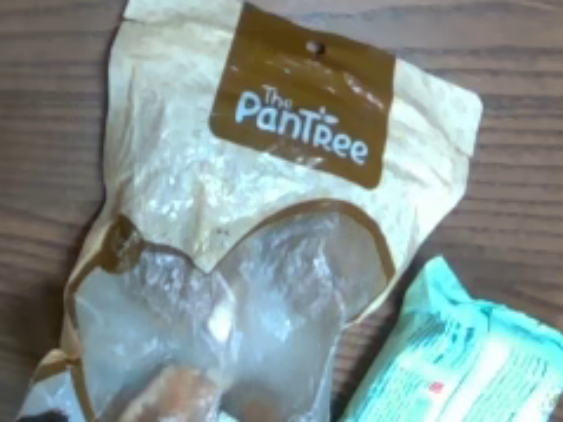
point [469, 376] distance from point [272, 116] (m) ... 0.130
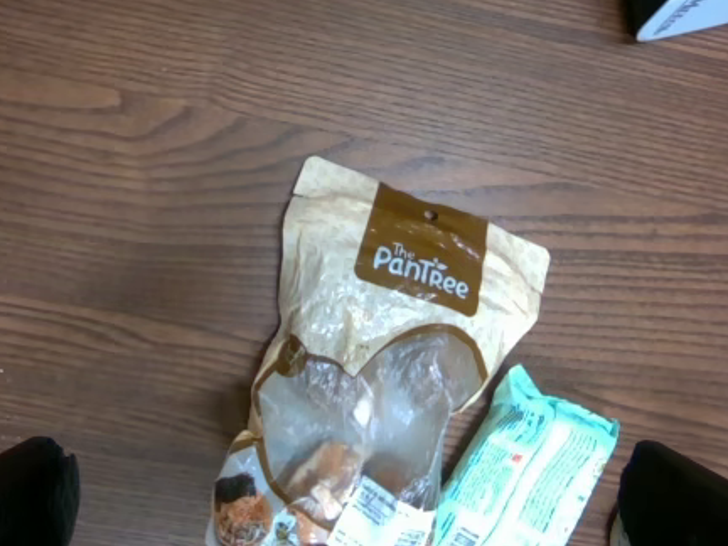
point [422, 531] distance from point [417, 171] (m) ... 0.197
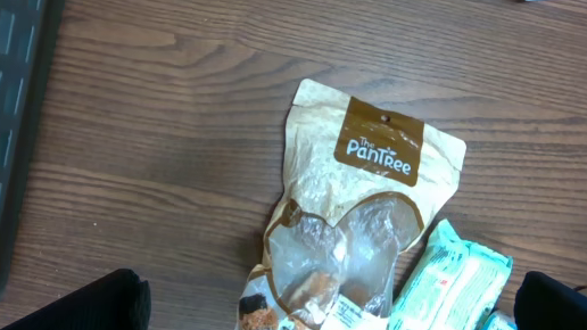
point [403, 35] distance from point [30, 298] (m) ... 0.380
